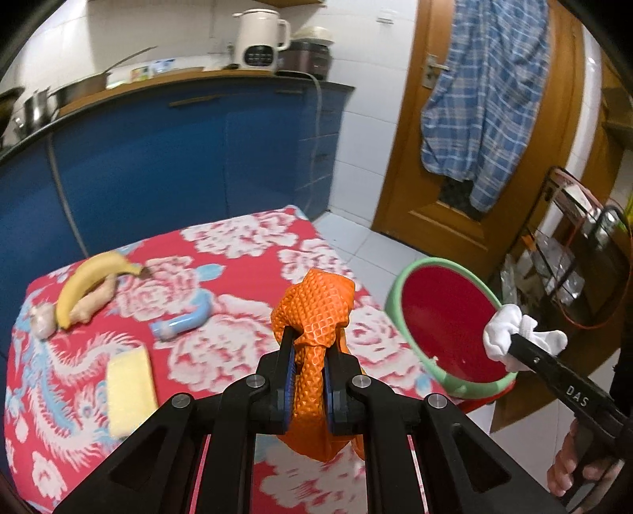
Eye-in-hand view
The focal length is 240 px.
In the comparison between the blue tube at (183, 322) and the red flowered tablecloth at (245, 245), the closer to the camera is the blue tube.
As the crow flies, the red flowered tablecloth at (245, 245) to the pale sponge at (129, 390) is 24.7 cm.
From where the picture was taken, the pale sponge at (129, 390) is about 15.5 cm away.
Along the camera's viewing axis, the spot at pixel (430, 390) is 20.6 cm out.
Comparing how far the spot at pixel (275, 171) and the crumpled orange bag at (317, 312) are from the camera, the nearer is the crumpled orange bag at (317, 312).
The distance from the camera to the spot at pixel (464, 139) is 80.2 cm.
